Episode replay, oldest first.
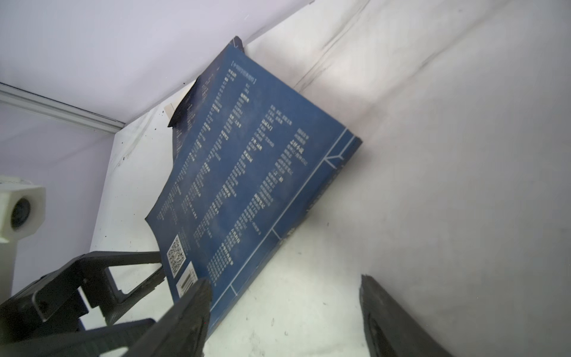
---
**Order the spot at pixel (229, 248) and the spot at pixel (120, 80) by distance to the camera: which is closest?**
The spot at pixel (229, 248).

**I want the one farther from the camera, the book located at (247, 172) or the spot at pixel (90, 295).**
The spot at pixel (90, 295).

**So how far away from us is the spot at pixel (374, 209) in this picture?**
103 millimetres.

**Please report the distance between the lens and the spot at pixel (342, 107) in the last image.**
126 millimetres.

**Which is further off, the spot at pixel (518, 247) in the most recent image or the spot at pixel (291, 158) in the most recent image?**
The spot at pixel (291, 158) in the most recent image.

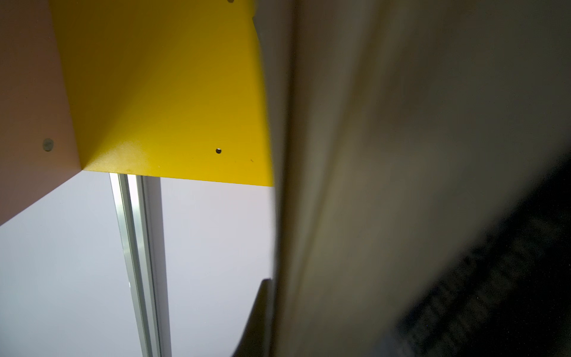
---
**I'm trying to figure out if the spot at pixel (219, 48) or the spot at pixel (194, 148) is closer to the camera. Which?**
The spot at pixel (219, 48).

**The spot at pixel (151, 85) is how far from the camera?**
183 millimetres.

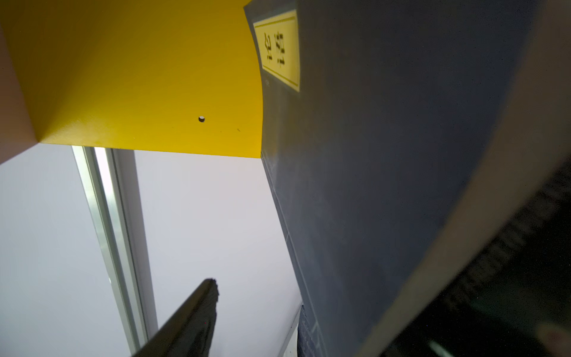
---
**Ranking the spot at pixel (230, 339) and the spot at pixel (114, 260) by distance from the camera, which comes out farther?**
The spot at pixel (230, 339).

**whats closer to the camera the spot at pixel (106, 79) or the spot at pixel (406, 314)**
The spot at pixel (406, 314).

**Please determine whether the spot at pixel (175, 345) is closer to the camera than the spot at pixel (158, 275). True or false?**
True.

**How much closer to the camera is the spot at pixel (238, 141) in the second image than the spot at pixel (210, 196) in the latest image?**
105 millimetres.

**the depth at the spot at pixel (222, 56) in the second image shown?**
183 millimetres.

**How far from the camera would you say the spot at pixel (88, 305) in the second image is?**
361 millimetres.

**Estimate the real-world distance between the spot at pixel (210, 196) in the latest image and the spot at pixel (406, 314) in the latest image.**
309 millimetres.

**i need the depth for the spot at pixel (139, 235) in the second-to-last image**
294 millimetres.

